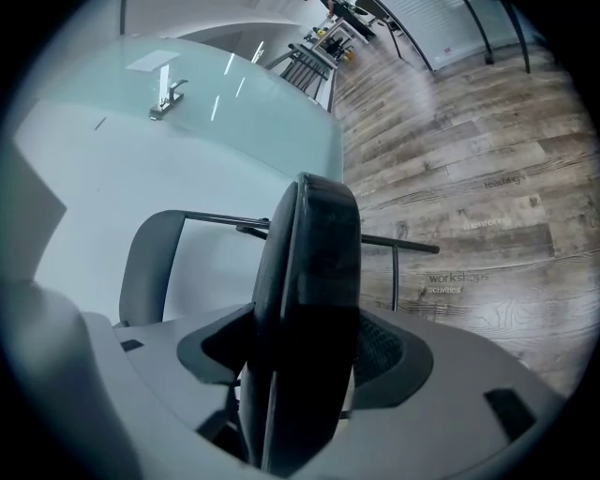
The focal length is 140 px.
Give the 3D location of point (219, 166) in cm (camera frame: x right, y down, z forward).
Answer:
(-36.9, -32.3, 55.9)

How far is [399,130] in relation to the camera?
0.578 m

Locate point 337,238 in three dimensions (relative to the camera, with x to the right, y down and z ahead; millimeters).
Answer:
(24, 1, 91)

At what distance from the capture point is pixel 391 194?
0.567 meters

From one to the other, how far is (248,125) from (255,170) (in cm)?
23.8

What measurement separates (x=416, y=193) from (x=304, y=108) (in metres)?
0.956

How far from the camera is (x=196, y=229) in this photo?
0.482m

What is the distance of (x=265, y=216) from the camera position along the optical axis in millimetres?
661

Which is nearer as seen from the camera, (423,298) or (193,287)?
(423,298)

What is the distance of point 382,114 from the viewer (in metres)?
0.708

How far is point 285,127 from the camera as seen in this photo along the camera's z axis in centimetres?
71.5

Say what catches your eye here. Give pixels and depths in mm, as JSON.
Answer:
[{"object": "seat", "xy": [308, 308], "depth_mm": 79}]

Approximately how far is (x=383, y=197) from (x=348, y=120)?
0.958 m

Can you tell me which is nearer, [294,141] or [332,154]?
[294,141]

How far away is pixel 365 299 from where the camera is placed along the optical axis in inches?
20.98

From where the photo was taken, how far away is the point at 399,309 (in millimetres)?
412

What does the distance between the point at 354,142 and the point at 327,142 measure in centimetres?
20.2

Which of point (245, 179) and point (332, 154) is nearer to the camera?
point (245, 179)
